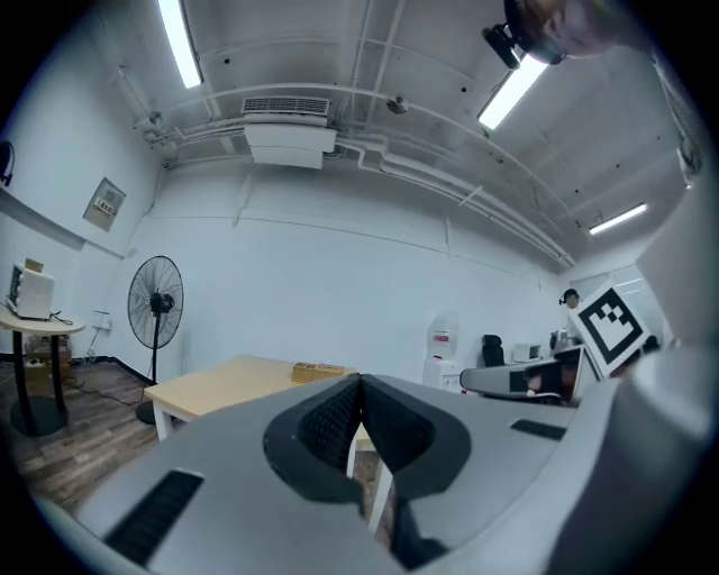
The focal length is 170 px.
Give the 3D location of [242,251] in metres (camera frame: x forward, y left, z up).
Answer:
(1.669, 1.320, 0.438)

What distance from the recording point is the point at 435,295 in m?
1.970

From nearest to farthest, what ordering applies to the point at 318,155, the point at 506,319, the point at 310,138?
1. the point at 310,138
2. the point at 318,155
3. the point at 506,319

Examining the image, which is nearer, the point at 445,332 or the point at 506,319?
the point at 445,332

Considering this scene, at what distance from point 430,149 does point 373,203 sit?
1.064 meters

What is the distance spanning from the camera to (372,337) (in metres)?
1.730

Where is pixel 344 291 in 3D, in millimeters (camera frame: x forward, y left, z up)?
(1778, 159, -17)

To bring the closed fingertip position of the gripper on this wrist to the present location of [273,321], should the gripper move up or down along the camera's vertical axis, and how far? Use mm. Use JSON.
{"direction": "down", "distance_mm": 268}

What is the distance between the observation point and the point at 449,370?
4.944 feet

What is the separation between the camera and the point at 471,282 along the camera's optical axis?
2.125 m

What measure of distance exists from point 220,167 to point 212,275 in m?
1.796

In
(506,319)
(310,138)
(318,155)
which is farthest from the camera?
(506,319)

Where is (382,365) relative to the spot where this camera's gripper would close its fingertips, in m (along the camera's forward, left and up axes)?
(1.576, -0.234, -0.743)

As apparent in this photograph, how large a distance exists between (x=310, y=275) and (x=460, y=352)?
2008mm

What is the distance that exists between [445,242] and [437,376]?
1735mm

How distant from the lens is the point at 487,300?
83.63 inches

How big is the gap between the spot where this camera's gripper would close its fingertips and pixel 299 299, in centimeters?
168.8

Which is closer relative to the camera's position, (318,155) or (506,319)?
(318,155)

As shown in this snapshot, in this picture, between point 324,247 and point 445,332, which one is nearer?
point 445,332

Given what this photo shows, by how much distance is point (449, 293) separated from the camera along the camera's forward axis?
2.018 m

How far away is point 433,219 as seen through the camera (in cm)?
222.5

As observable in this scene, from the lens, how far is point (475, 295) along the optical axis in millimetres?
2095

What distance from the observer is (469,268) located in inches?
85.29

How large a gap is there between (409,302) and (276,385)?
153.0 centimetres

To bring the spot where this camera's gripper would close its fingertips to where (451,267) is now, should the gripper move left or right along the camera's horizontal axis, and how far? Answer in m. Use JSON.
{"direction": "right", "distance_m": 1.217}

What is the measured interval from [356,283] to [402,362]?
99.3cm

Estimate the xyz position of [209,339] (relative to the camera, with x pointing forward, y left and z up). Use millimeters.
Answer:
(1413, 1582, -528)
